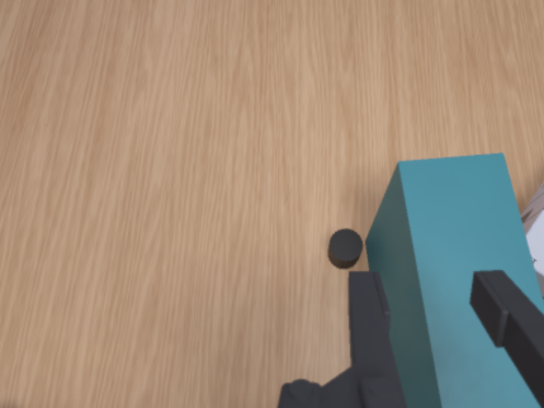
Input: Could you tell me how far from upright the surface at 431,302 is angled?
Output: 90 deg.
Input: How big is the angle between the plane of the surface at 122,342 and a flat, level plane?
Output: 0 deg.
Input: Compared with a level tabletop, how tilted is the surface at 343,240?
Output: 0 deg.
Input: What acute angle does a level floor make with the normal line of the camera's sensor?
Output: 68 deg.
